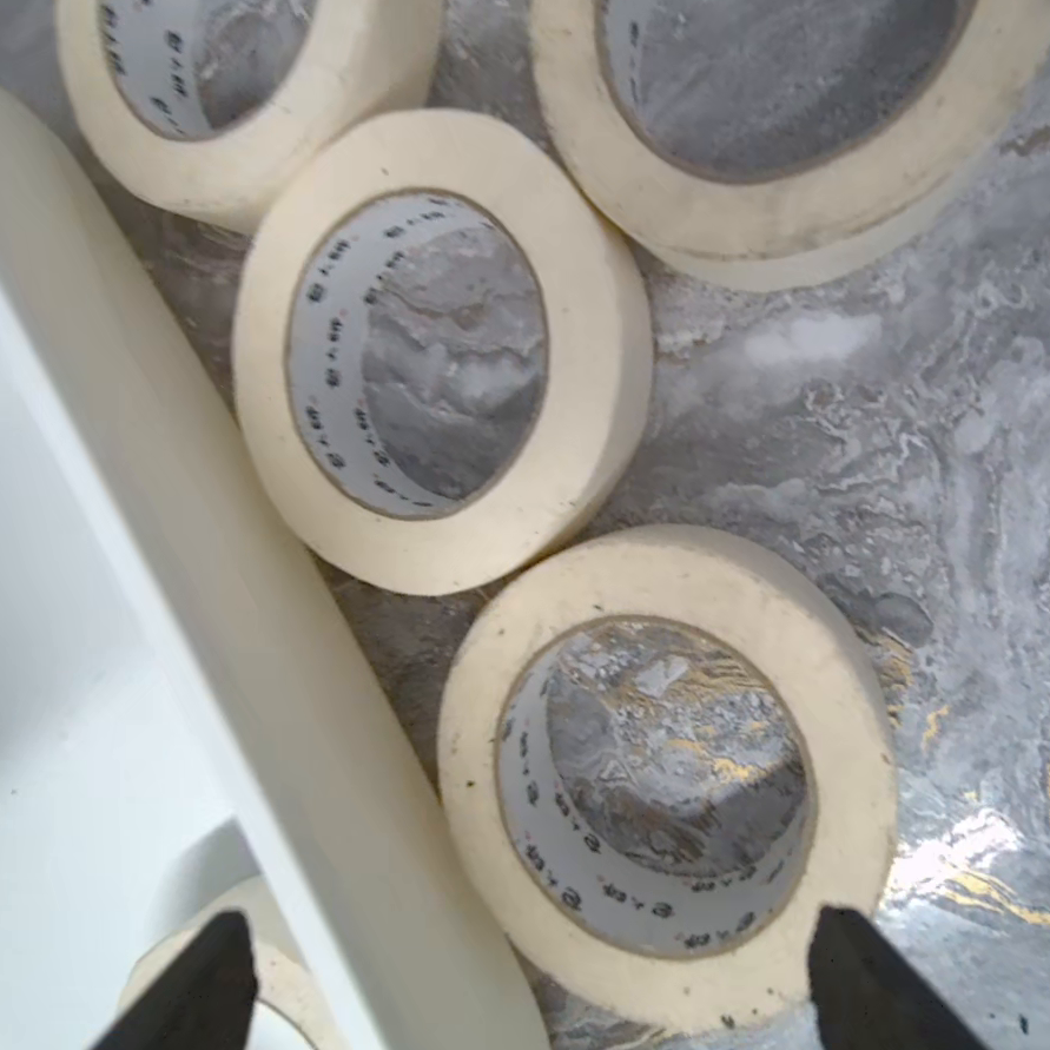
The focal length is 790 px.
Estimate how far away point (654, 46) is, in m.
0.22
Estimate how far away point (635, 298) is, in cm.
20.2
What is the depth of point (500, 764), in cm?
21.2
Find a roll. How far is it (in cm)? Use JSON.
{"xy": [667, 949], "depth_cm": 19.9}
